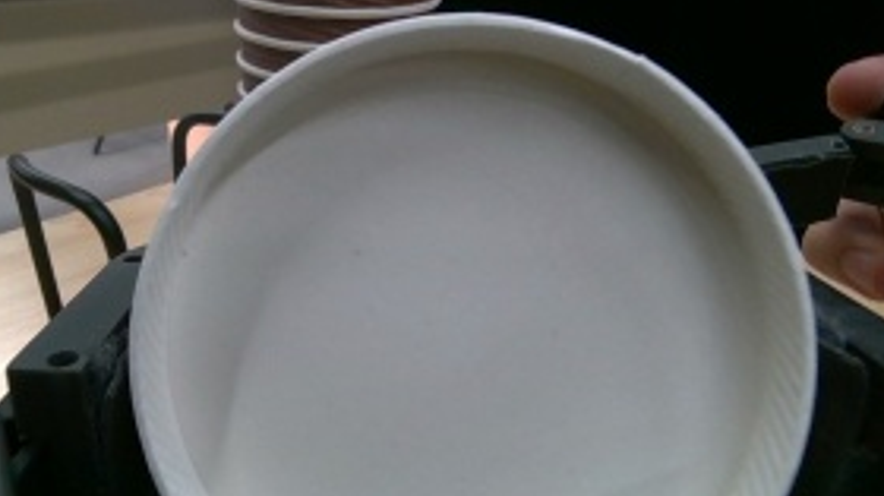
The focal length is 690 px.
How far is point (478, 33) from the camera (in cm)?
7.5
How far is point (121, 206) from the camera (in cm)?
50.9
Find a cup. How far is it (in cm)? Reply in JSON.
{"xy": [462, 352], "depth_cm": 8.2}
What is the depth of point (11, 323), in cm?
37.3
